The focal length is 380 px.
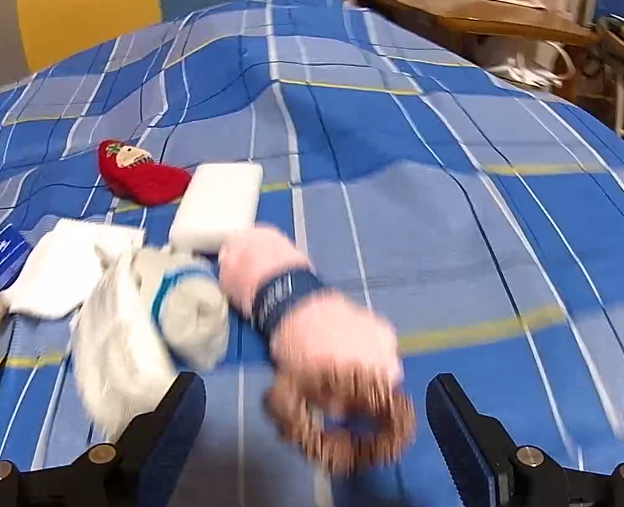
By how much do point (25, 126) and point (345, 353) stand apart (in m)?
0.658

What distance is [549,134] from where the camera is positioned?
36.3cm

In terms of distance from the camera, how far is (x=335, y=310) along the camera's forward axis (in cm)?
19.1

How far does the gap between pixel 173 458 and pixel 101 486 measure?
0.078 feet

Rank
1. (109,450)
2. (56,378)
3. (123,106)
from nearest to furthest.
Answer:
(109,450), (56,378), (123,106)

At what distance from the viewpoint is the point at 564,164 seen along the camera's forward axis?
0.326 metres

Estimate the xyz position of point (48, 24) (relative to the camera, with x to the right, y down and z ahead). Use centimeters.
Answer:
(-65.0, -58.0, 65.0)

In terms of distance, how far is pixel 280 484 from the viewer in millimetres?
163

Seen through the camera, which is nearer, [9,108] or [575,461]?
[575,461]

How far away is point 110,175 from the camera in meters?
0.310

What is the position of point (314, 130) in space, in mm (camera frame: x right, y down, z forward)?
(3, -119, 355)

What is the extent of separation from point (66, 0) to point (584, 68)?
1.740m

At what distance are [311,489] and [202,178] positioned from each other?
24.0cm

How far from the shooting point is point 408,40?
578 millimetres

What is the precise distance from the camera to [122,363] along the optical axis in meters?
0.163

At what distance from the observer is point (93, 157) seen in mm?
390

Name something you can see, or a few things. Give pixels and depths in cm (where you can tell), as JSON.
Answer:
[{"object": "folded white cloth", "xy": [63, 269], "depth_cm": 25.9}, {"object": "brown-pink scrunchie", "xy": [349, 424], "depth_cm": 16.9}, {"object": "blue band", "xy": [296, 294]}, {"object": "rolled grey-white sock", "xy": [188, 306], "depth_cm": 18.8}, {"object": "white block", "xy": [219, 204], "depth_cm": 27.5}, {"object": "blue plaid tablecloth", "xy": [504, 275], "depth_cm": 23.9}]

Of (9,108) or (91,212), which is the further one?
(9,108)
